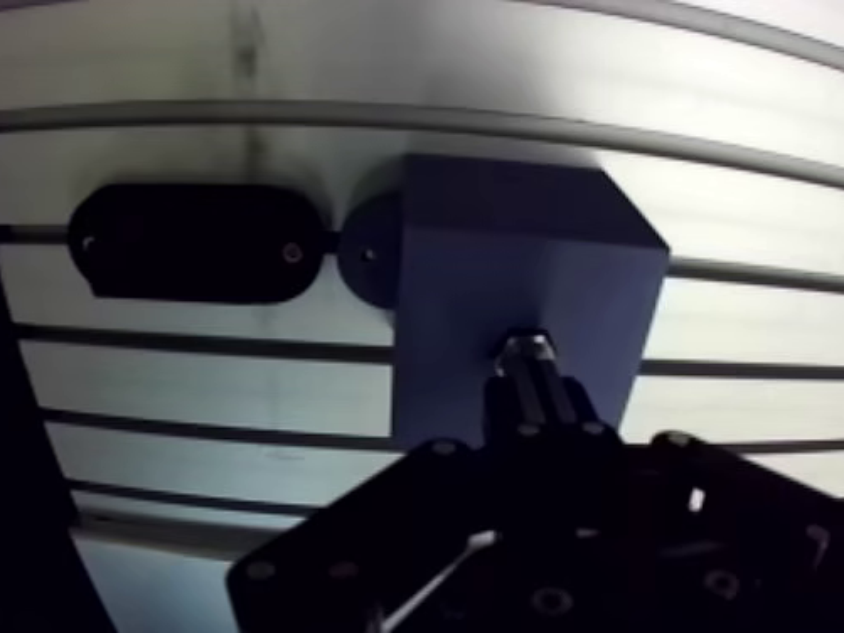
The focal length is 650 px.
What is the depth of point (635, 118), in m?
0.217
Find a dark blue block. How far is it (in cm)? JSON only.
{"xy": [536, 251], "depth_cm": 16.9}
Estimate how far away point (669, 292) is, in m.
0.255
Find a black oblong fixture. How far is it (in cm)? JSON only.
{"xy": [174, 243], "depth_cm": 22.8}
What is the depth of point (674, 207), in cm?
23.5
